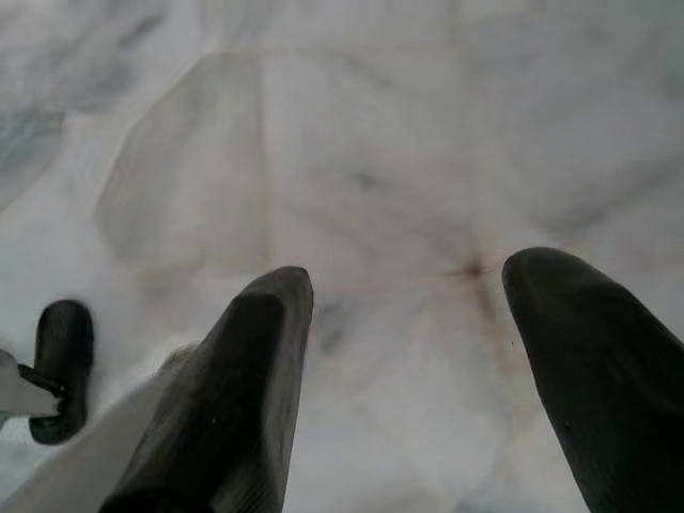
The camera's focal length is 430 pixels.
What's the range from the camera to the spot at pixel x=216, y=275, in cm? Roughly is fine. 65
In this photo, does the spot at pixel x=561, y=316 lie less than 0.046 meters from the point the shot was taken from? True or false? false
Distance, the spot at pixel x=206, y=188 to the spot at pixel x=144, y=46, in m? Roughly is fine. 0.24
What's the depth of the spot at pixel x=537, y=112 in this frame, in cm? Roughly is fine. 84
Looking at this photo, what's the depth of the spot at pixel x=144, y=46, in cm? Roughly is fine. 66
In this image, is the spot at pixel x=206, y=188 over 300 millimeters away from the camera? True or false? true
